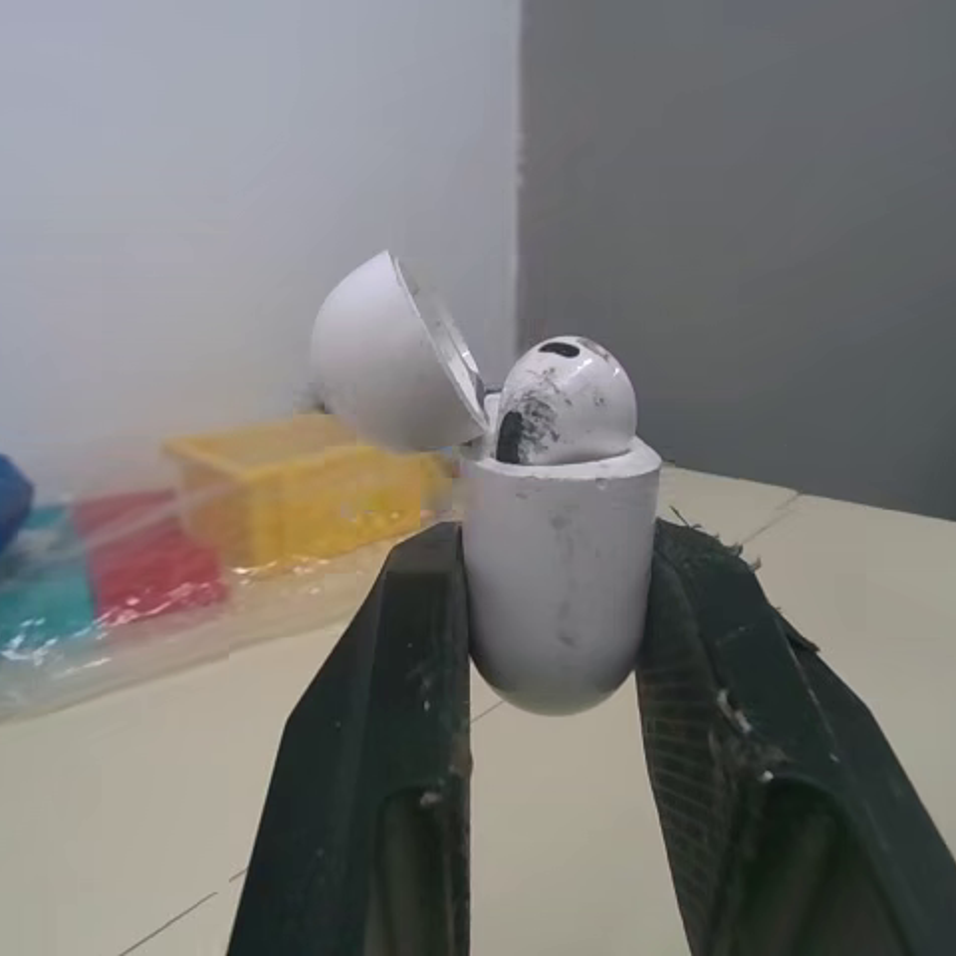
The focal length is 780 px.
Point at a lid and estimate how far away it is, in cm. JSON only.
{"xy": [393, 367], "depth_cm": 7.5}
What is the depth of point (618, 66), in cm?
79.5
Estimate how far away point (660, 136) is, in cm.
79.3
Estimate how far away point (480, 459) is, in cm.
7.9
